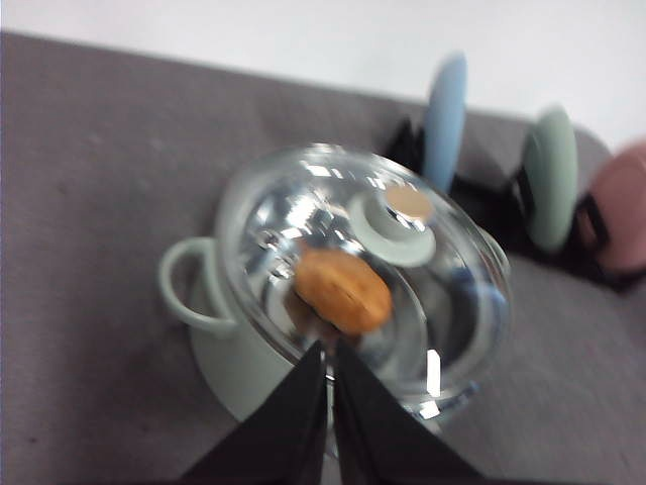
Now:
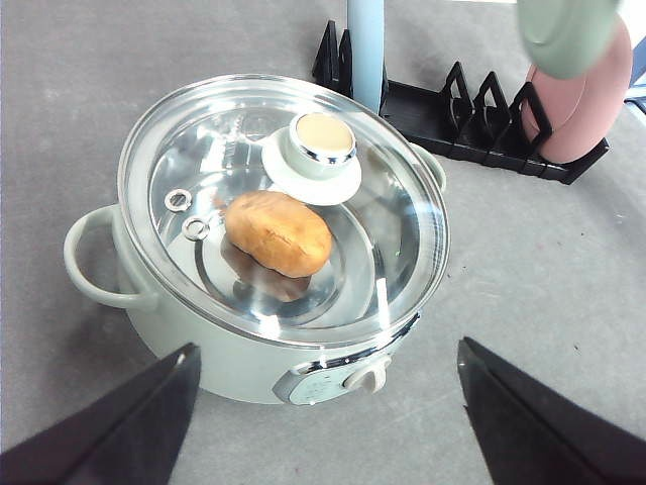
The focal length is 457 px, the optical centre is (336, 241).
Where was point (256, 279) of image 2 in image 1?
[311, 329]
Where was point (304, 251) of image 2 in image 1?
[366, 308]
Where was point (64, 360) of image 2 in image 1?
[125, 377]
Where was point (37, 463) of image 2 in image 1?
on the gripper
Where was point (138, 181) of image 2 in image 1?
[235, 220]
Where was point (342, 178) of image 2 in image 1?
[416, 243]
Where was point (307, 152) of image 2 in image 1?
[390, 212]
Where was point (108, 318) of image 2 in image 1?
[169, 346]
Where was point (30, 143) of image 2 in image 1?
[132, 182]
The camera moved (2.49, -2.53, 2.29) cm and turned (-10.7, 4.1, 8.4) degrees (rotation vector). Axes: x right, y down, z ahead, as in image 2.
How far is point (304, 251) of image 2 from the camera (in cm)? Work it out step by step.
In image 1: (366, 308)
Lens distortion: small
Corrected for the turn = (366, 308) rotated by (10.7, -4.1, -8.4) degrees = (336, 220)
Shift in x = 336 - 304 = 32 px
Pixels from centre = 336 - 336 = 0 px
Depth = (focal length * move right - pixels from centre * move ahead) / shift = (457 * 2.49 - 0 * 2.29) / 32 = (1137.93 - 0) / 32 = 1137.93 / 32 = 35.6 cm
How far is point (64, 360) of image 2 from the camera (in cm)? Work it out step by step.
In image 1: (125, 377)
Lens distortion: small
Corrected for the turn = (125, 377) rotated by (10.7, -4.1, -8.4) degrees = (110, 322)
Shift in x = 110 - 64 = 46 px
Pixels from centre = 110 - 336 = -226 px
Depth = (focal length * move right - pixels from centre * move ahead) / shift = (457 * 2.49 - (-226) * 2.29) / 46 = (1137.93 - (-517.54)) / 46 = 1655.47 / 46 = 36.0 cm
